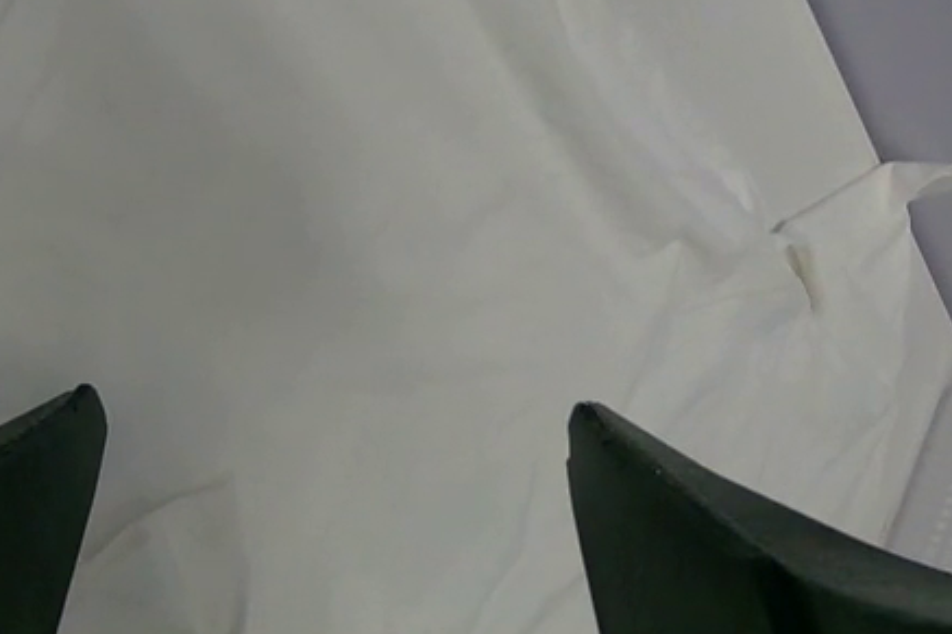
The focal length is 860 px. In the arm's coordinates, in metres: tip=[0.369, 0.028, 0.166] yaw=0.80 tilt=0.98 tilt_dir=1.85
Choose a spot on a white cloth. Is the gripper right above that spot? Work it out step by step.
White cloth: pixel (306, 166)
Going straight down, the gripper lands at: (64, 336)
Error right in the picture ~ 0.088 m
Error up in the picture ~ 0.059 m
Picture right, in the arm's axes = (cos(yaw), sin(yaw)) = (cos(0.80), sin(0.80)) = (0.697, 0.717)
Picture up, in the arm's axes = (-sin(yaw), cos(yaw)) = (-0.717, 0.697)
Move = error right * picture right + error up * picture up = 0.088 * (0.697, 0.717) + 0.059 * (-0.717, 0.697) = (0.019, 0.104) m
New position = tip + move = (0.369, 0.028) + (0.019, 0.104) = (0.388, 0.132) m
Length of the move = sqrt(0.019**2 + 0.104**2) = 0.106 m
Lined up (within 0.02 m)? 0.106 >= 0.02, so no
